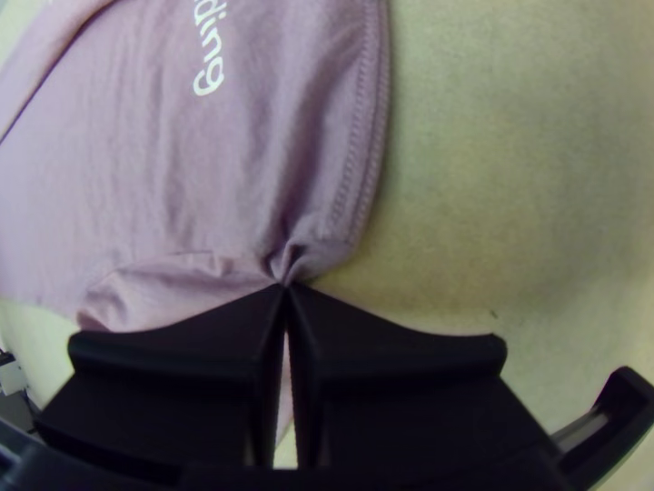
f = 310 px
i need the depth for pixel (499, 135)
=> 8.5 cm, roughly.
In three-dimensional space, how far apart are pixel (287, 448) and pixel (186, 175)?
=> Straight line: 14.1 cm.
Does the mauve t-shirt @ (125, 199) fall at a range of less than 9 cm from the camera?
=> No
